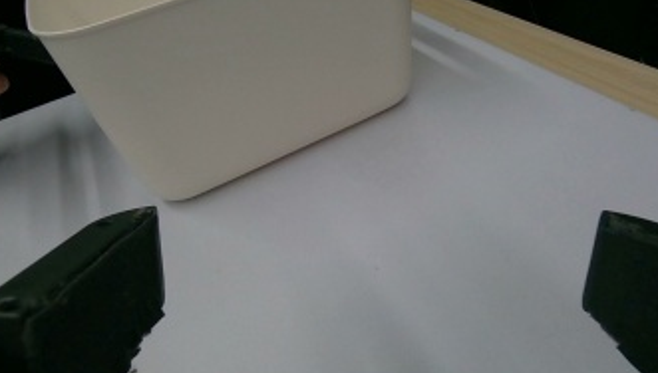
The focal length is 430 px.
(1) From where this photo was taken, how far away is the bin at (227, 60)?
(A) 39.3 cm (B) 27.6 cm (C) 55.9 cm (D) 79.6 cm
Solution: (B) 27.6 cm
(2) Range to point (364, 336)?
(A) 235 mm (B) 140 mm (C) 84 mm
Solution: (A) 235 mm
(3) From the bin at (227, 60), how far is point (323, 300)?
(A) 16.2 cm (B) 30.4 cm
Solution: (A) 16.2 cm
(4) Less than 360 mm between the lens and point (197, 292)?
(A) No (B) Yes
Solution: (B) Yes
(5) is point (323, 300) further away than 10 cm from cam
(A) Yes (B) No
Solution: (A) Yes
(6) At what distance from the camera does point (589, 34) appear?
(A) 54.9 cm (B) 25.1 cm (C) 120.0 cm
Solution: (C) 120.0 cm
